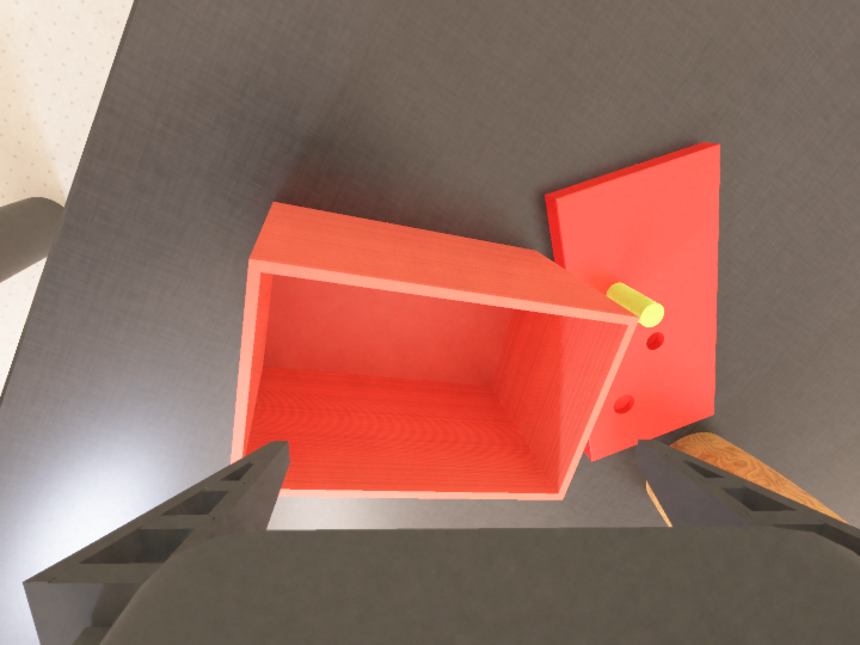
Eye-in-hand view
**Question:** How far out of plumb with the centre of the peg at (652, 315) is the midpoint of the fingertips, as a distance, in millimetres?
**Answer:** 112

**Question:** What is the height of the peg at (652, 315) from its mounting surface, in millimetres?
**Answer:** 28

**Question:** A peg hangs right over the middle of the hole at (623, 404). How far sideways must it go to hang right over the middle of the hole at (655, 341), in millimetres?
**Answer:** 41

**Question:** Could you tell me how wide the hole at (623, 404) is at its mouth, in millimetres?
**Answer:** 13

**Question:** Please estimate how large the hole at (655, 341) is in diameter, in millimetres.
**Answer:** 11

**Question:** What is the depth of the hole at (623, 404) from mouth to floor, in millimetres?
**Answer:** 4

